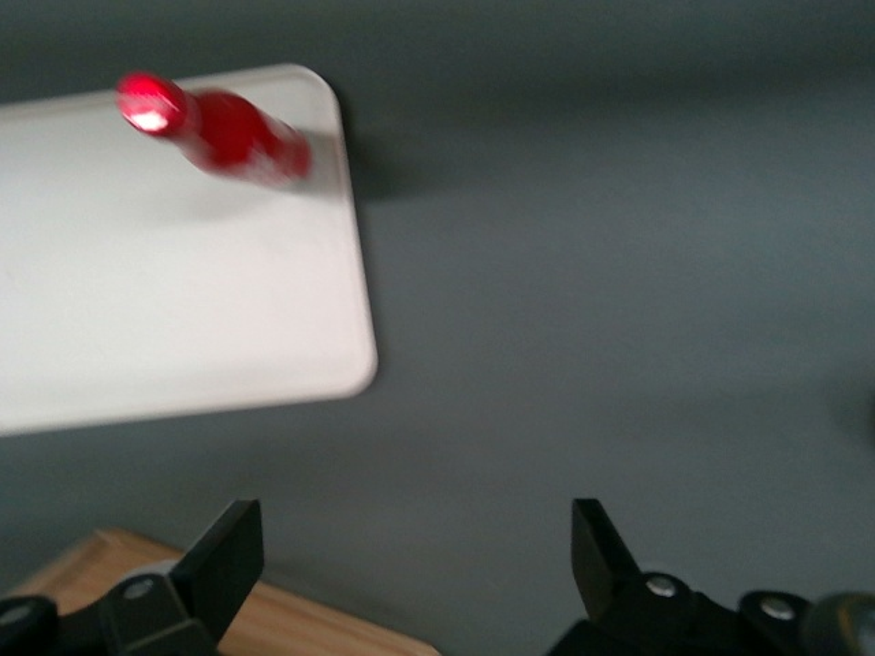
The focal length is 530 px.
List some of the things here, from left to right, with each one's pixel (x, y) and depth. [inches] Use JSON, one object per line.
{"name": "white tray", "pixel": [137, 282], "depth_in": 17.5}
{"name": "red bottle", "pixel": [219, 131], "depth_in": 11.0}
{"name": "brown wooden board", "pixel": [272, 621], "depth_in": 18.2}

